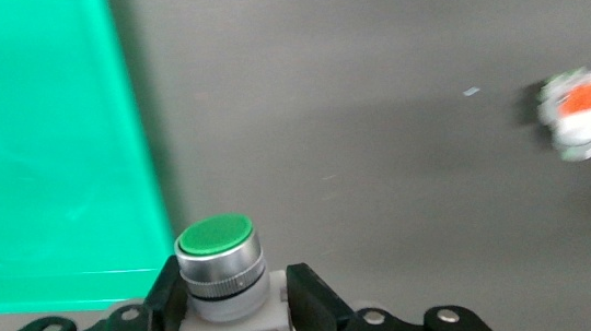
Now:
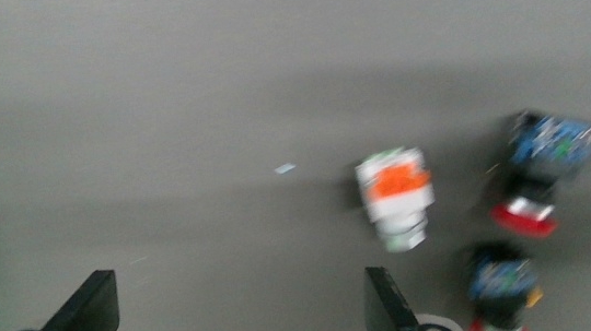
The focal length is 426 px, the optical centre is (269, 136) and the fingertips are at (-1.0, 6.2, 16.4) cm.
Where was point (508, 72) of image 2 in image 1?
out of view
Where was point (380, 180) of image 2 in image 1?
[570, 98]
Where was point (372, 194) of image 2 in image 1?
[560, 111]
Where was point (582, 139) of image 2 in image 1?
out of view
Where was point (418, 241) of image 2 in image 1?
out of view
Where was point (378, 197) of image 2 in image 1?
[565, 113]
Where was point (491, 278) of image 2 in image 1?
out of view
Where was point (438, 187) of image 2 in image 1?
out of view
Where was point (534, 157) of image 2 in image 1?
out of view
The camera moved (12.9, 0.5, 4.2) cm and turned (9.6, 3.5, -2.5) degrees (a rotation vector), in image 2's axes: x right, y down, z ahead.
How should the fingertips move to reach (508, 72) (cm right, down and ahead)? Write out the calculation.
In image 1: out of view, so can't triangulate
Depth ≈ 27.7 cm
Right of the camera ≈ 15.7 cm
Down from the camera ≈ -4.2 cm
From the fingertips = (right, down, depth) − fingertips = (15.7, -4.2, 27.7) − (-1.0, 6.2, 16.4) = (16.7, -10.4, 11.3) cm
Would the fingertips close on that exact spot? no
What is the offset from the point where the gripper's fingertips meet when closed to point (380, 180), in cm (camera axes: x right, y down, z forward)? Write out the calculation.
In image 1: (570, 98)
Lens distortion: small
With the camera's turn undone = (570, 98) rotated by (-9.6, -3.5, 2.5) degrees = (533, 182)
Parallax in x = 533 − 380 = 153 px
Pixels from centre = 533 − 269 = 264 px
Depth = (focal length × move right − pixels from centre × move ahead) ÷ parallax = (426 × 12.9 − 264 × 4.2) ÷ 153 = (5495.4 − 1108.8) ÷ 153 = 4386.6 ÷ 153 = 28.7 cm
Right of the camera = (x − centre x) × depth ÷ focal length = (380 − 269) × 28.7 ÷ 426 = 7.5 cm
Down from the camera = (y − centre y) × depth ÷ focal length = (180 − 136) × 28.7 ÷ 426 = 3.0 cm
From the fingertips = (right, down, depth) − fingertips = (7.5, 3.0, 28.7) − (-1.0, 6.2, 16.4) = (8.5, -3.2, 12.3) cm
Would the fingertips close on that exact spot? no
